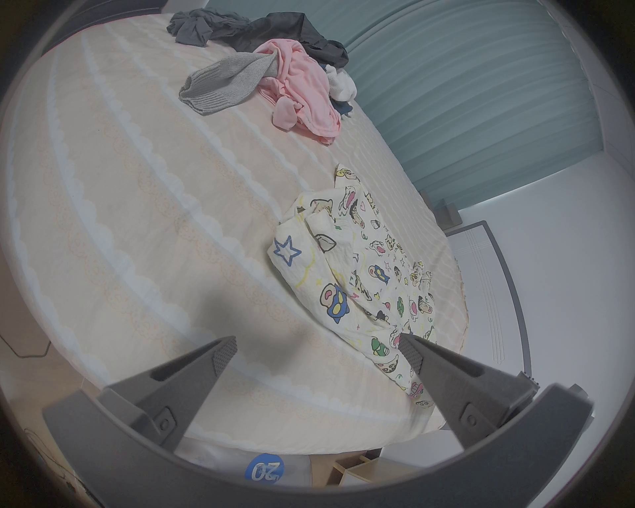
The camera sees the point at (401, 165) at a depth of 1.33 meters.
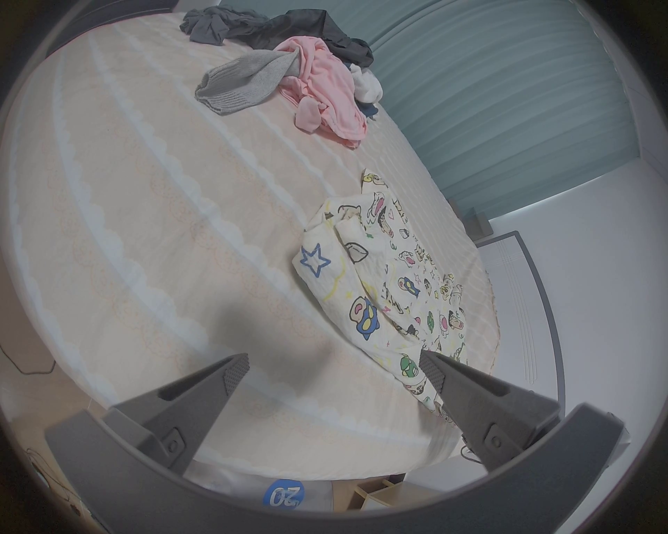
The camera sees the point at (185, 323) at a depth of 0.10 meters.
